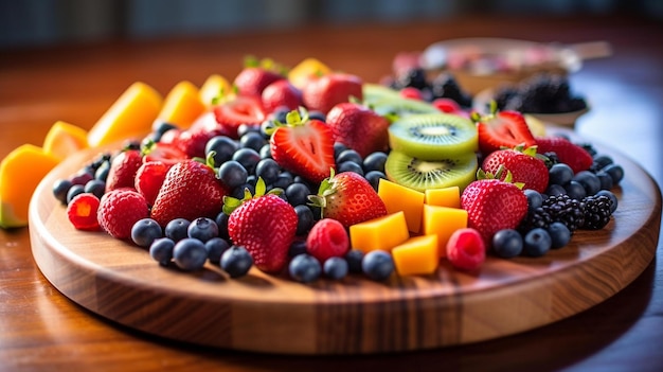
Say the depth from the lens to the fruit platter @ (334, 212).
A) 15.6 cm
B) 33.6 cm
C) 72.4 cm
C)
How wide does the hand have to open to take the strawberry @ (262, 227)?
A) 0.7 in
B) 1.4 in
B)
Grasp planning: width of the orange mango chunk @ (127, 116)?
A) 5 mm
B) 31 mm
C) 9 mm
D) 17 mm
B)
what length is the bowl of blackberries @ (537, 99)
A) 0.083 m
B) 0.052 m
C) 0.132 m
A)
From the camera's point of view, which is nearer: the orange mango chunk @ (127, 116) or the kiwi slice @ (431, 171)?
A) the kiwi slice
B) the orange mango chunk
A)
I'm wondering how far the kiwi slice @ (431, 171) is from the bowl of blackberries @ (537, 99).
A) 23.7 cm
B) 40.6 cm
A)
